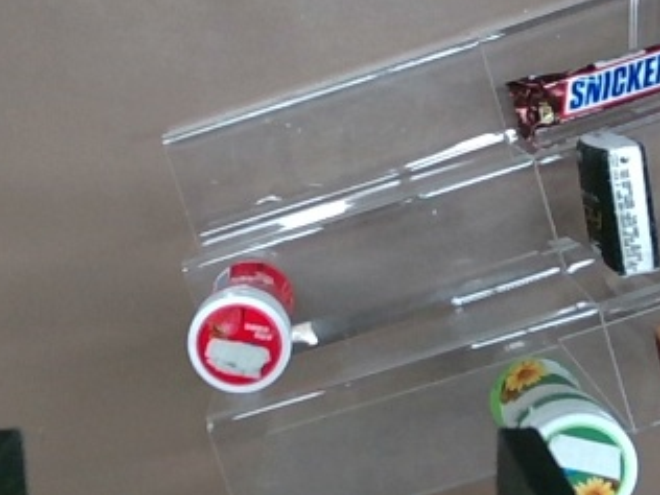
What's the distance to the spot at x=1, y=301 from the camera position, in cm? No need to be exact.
61 centimetres.

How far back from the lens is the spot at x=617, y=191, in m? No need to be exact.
0.44 metres.

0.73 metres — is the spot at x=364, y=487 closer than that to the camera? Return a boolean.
True

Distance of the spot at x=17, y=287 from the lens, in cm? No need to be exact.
61 centimetres.

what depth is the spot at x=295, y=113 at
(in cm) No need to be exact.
57 centimetres.

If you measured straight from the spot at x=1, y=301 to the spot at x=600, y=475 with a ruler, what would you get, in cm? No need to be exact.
43 centimetres.

